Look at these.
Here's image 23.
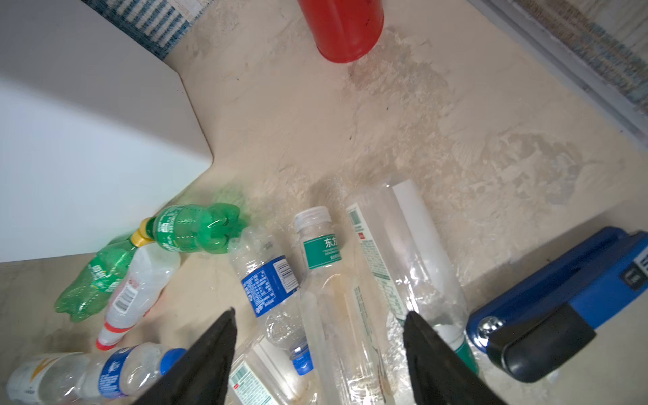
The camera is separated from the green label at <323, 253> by 23.2 cm.
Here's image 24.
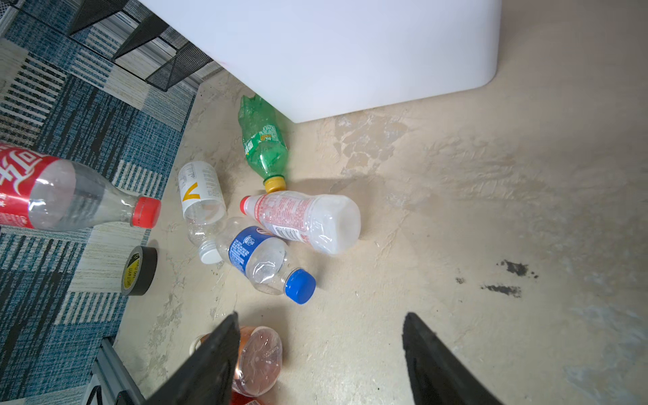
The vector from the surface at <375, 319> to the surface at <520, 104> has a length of 22.4 cm.
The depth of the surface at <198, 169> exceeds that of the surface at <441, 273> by 21.7 cm.
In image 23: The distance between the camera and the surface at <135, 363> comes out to 29.4 cm.
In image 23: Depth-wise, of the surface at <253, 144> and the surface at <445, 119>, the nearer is the surface at <445, 119>.
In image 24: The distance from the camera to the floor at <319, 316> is 25.5 cm.
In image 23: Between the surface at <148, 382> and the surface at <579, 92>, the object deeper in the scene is the surface at <148, 382>.
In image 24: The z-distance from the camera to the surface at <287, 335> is 27.2 cm.
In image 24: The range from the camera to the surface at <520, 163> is 18.8 cm.
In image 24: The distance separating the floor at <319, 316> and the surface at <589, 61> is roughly 31.8 cm.
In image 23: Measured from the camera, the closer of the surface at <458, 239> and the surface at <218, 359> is the surface at <218, 359>.
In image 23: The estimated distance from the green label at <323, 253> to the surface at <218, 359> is 15.6 cm.
